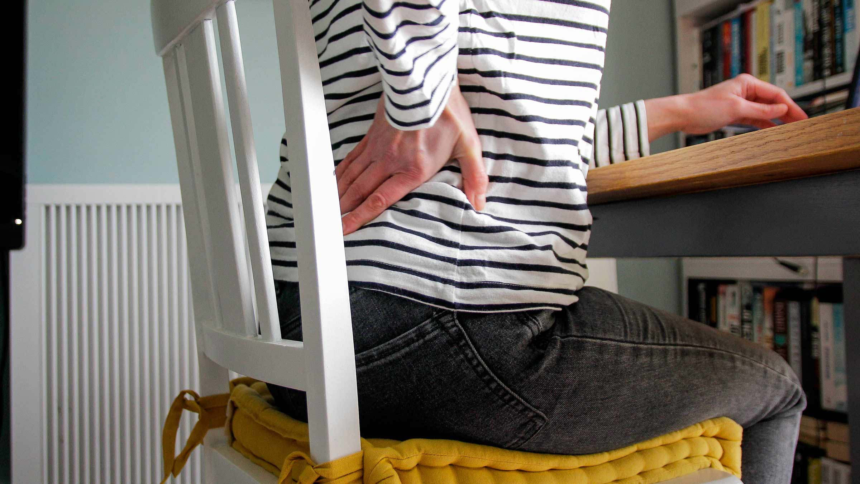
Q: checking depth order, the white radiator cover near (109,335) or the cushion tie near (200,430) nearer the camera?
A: cushion tie
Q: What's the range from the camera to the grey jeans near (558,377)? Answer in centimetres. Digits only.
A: 63.6
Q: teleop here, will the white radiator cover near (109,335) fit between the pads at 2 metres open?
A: Yes
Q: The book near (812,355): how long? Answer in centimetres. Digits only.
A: 22.9
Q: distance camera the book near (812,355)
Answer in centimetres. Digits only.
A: 161.2
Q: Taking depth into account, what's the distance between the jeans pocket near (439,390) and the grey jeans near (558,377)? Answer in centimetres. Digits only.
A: 9.8
